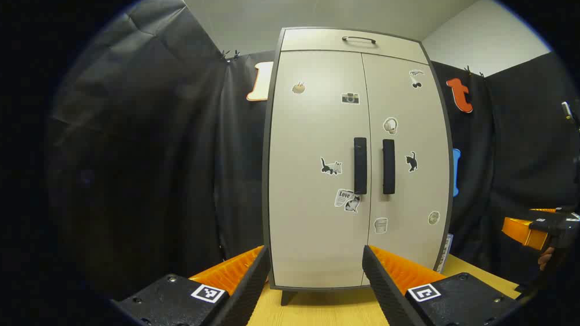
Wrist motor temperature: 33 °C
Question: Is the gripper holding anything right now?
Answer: No, it looks empty

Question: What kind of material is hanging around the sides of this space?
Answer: Black cloth-like curtains

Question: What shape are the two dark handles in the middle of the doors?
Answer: They are tall, narrow rectangles.

Question: Give me the depth of the point at (453, 243). Report lengths in m. A rough figure will do.
Answer: 0.63

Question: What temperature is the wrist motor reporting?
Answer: 33 °C

